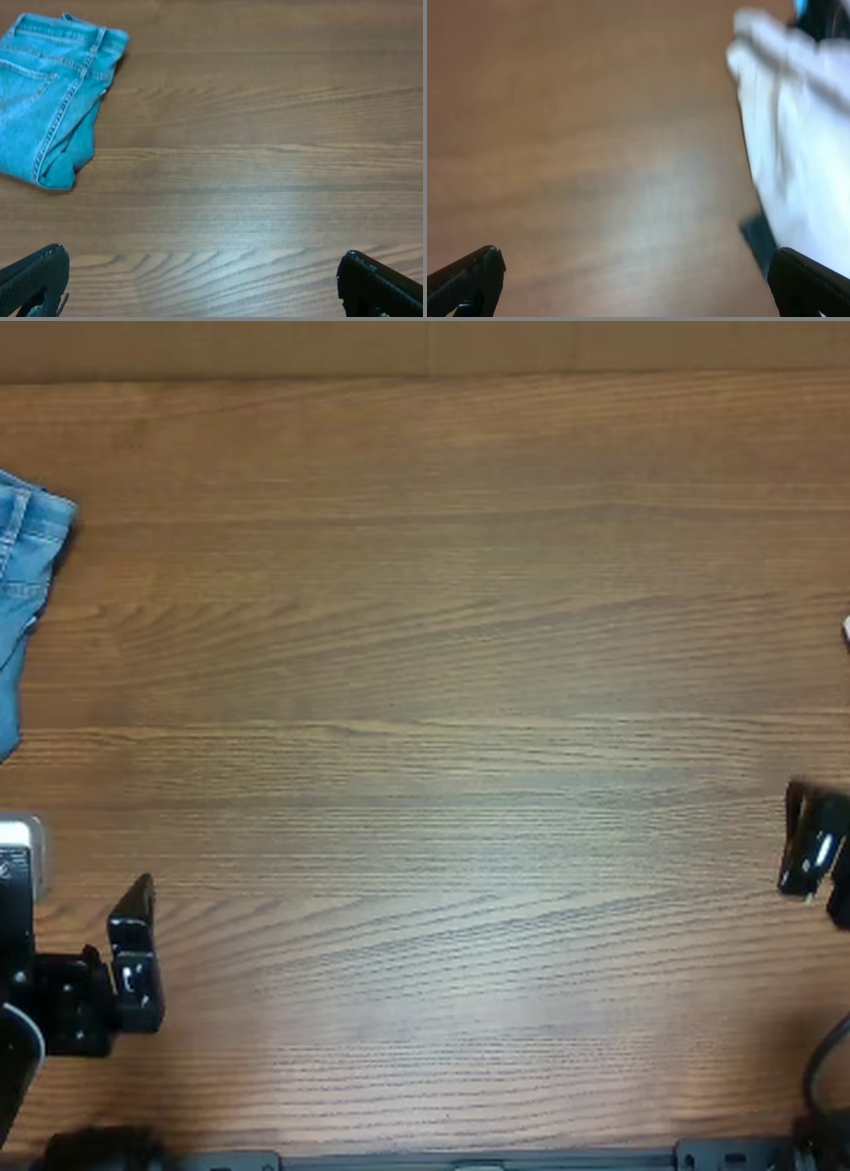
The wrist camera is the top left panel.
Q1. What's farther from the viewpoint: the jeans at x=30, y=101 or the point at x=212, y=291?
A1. The jeans at x=30, y=101.

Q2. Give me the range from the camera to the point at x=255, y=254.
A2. 38 centimetres.

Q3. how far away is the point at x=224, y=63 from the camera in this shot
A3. 54 centimetres.

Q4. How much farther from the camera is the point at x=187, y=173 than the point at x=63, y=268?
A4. 34 centimetres.

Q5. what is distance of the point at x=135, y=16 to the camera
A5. 59 centimetres.

